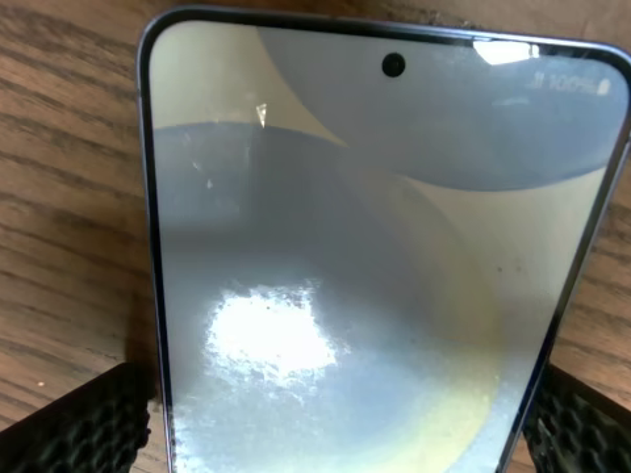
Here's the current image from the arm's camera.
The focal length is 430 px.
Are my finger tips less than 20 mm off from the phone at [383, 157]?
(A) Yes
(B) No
B
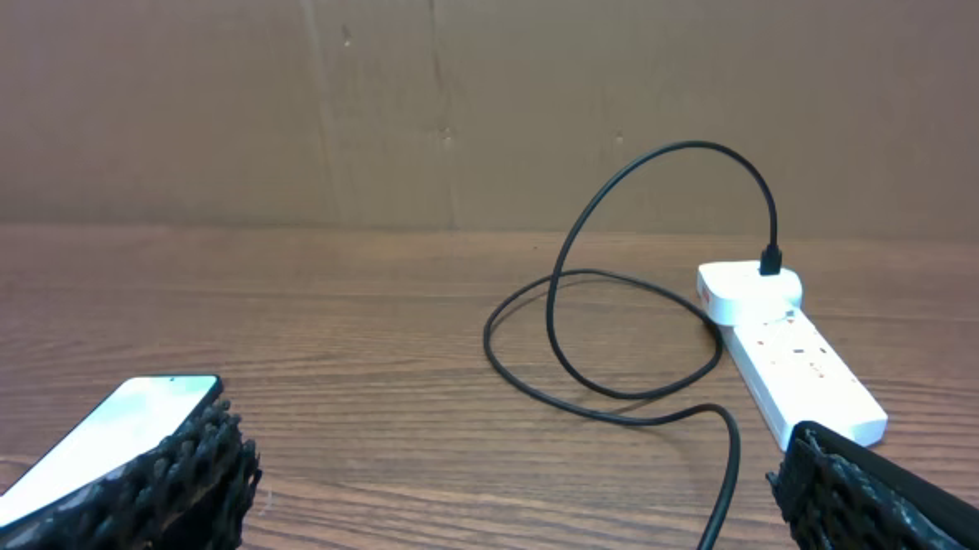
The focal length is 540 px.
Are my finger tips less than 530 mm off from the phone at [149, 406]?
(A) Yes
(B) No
A
